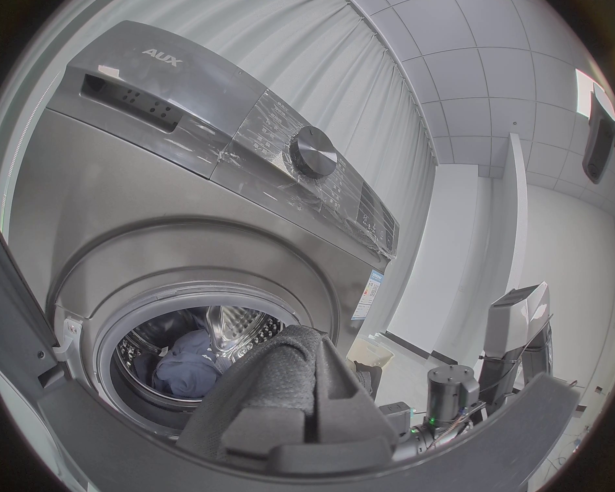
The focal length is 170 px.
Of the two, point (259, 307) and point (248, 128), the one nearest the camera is point (248, 128).
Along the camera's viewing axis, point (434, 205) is 2.052 m out.
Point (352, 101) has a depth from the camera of 0.880 m.
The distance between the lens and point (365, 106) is 0.952 m.
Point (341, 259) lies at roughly 0.251 m from the camera.
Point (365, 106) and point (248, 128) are 1.295 m apart.
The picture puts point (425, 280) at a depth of 1.887 m.
